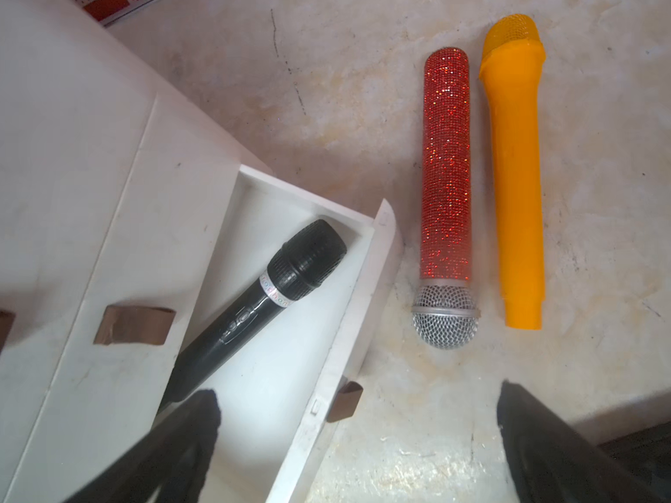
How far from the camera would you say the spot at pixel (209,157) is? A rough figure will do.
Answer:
Around 20 centimetres
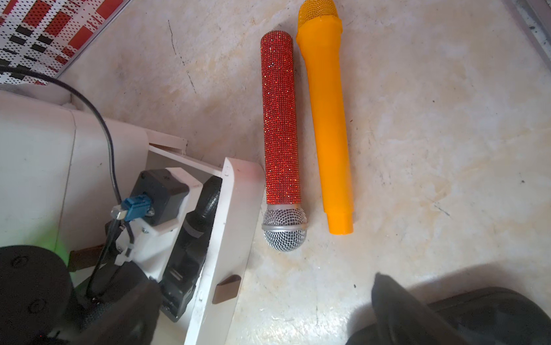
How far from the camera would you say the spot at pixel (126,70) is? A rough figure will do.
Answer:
Around 41 centimetres
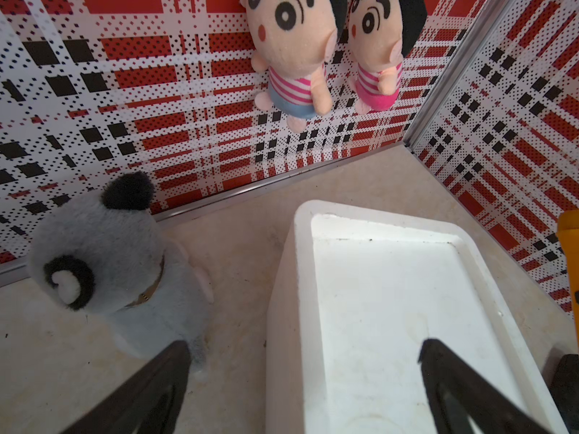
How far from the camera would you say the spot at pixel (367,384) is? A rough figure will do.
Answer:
Around 18 centimetres
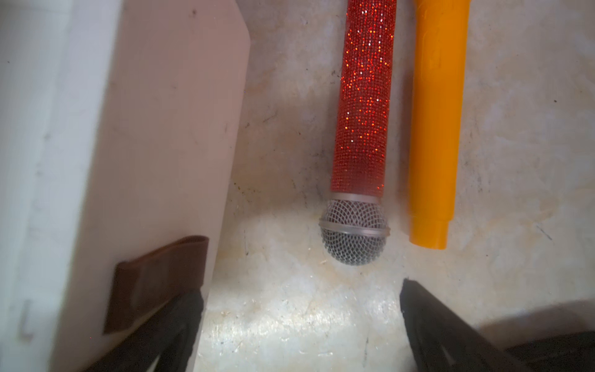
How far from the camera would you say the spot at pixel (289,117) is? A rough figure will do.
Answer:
Around 20 centimetres
